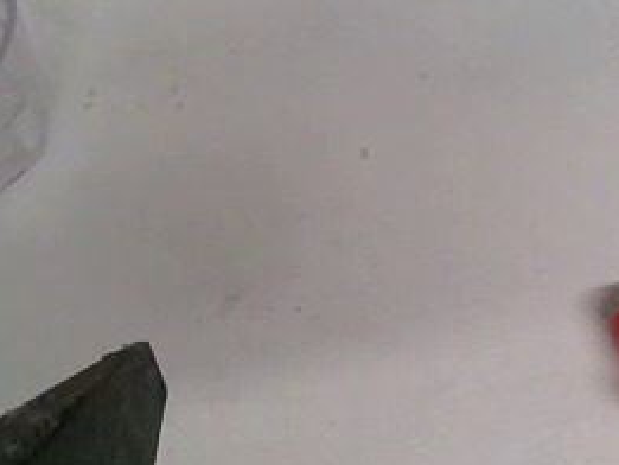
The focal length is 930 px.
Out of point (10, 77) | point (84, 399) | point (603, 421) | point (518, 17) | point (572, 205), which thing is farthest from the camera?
point (518, 17)

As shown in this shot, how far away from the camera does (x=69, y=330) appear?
1.216ft

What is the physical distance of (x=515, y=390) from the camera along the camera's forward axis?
367mm

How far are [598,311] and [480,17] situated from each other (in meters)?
0.143

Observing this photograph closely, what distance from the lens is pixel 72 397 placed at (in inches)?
4.62

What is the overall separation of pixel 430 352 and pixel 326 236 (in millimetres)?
64

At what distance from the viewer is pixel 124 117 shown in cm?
39.8

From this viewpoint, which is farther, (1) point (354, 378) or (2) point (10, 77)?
(1) point (354, 378)

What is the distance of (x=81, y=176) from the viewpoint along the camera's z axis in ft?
1.278

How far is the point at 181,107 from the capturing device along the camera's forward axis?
1.312 ft

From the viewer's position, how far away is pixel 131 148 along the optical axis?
0.394 metres

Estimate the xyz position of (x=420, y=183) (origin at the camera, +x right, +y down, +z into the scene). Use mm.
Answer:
(48, -21, 392)

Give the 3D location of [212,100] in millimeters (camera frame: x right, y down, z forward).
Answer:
(-41, -56, 401)

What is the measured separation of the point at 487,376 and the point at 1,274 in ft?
0.646

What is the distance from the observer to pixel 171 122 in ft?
1.304

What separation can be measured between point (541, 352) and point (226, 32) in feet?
0.632

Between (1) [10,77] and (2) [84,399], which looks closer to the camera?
(2) [84,399]

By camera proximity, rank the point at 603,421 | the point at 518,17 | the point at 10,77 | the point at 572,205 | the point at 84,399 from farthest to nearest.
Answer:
the point at 518,17, the point at 572,205, the point at 603,421, the point at 10,77, the point at 84,399

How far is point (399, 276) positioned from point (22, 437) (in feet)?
0.930

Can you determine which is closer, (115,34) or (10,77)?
(10,77)

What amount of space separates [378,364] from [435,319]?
1.17 inches

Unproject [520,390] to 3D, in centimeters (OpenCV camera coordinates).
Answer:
(8.4, 6.3, 36.7)

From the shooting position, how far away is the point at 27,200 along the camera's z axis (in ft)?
1.267
